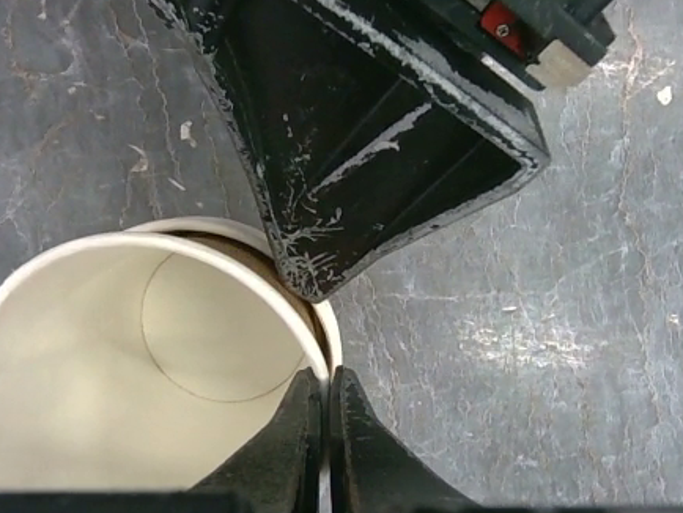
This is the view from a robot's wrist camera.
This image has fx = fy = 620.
### If I'm looking through this camera, how far away is point (150,38)?
Roughly 10.4 inches.

### How far do you reckon point (150,38) is from point (216,36)?
Roughly 7.0 inches.

### Any idea how far point (104,273) is from point (521,178)?
Roughly 4.4 inches.

